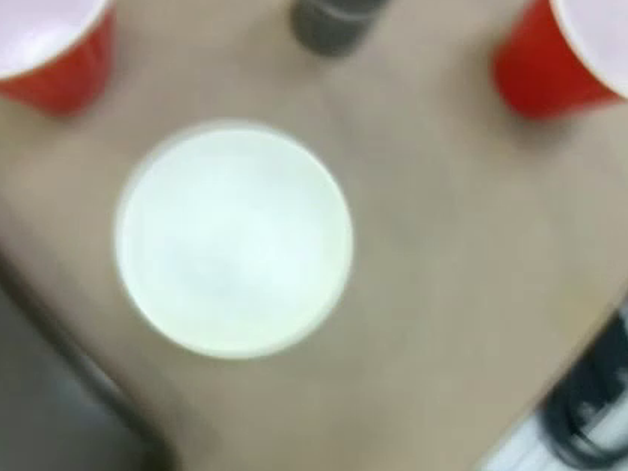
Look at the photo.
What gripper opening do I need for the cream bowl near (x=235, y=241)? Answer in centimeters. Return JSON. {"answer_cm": 10.7}
